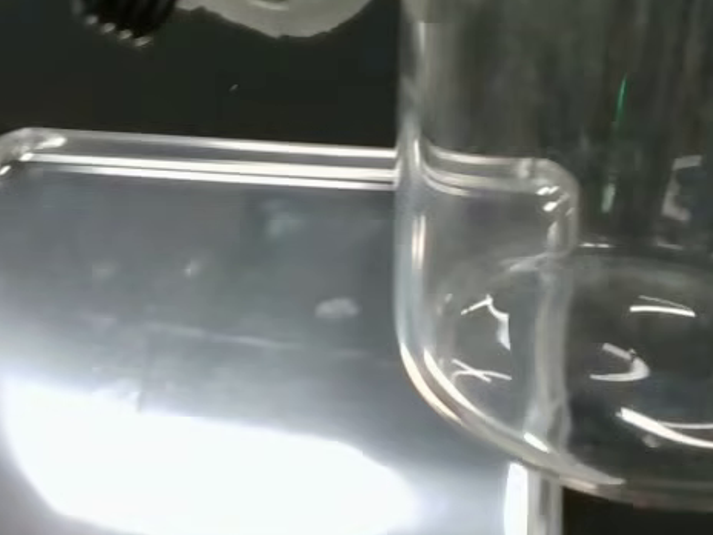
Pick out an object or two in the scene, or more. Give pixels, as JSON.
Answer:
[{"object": "beaker", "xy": [647, 234]}]

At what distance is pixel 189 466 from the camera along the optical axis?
11.09 inches

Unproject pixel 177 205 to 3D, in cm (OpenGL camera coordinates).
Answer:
(-7.4, 2.6, -39.2)

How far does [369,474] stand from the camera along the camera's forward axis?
0.274 meters

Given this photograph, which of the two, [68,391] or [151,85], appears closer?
[68,391]

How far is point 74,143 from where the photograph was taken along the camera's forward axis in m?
0.431

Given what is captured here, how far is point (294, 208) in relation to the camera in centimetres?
38.5

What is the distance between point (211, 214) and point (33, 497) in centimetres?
14.5

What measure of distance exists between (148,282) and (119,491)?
0.320ft

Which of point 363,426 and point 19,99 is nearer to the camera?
point 363,426

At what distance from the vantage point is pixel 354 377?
30.6 centimetres

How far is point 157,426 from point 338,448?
58 millimetres

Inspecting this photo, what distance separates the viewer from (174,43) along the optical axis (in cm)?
52.8

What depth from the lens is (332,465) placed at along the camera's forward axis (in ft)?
0.912

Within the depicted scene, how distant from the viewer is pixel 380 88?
18.79 inches

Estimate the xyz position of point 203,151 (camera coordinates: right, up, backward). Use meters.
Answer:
(-0.067, 0.051, -0.420)

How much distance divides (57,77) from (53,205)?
12.8 centimetres
